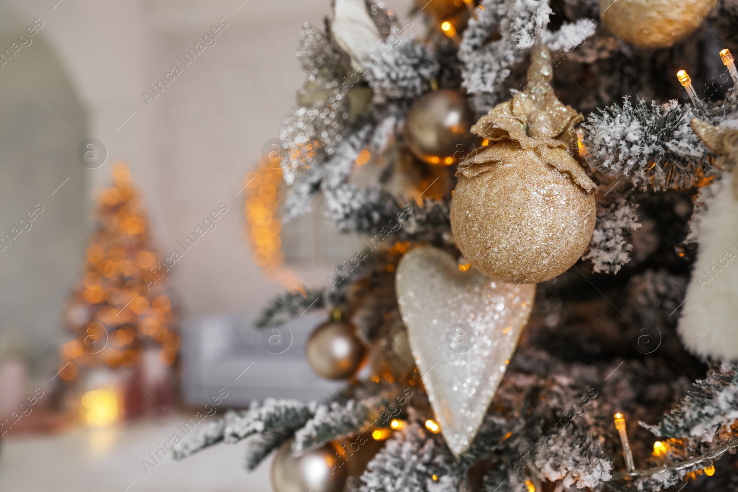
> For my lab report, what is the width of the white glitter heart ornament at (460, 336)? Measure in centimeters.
The white glitter heart ornament at (460, 336): about 7.6 cm.
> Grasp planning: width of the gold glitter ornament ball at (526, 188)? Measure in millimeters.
68 mm or so.
